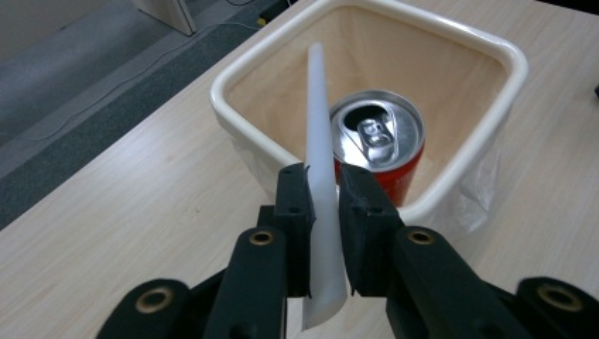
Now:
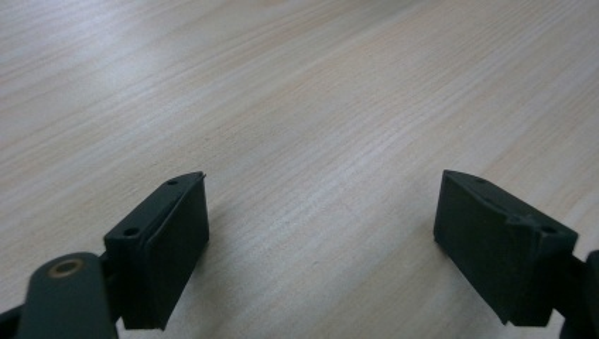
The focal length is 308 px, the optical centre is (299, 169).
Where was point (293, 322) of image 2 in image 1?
out of view
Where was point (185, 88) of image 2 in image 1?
out of view
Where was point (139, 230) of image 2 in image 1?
on the gripper
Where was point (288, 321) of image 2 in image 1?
out of view
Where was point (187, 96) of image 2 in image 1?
out of view
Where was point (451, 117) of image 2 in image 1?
out of view
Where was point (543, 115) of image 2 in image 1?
out of view
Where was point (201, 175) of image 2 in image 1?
on the gripper
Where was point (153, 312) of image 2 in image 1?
on the gripper
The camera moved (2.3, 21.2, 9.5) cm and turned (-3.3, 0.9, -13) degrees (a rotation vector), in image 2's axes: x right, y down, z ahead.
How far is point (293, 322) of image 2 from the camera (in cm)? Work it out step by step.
In image 1: out of view, so can't triangulate
Depth by eye ≈ 9.2 cm
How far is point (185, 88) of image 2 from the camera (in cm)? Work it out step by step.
In image 1: out of view, so can't triangulate
Depth by eye ≈ 13.6 cm
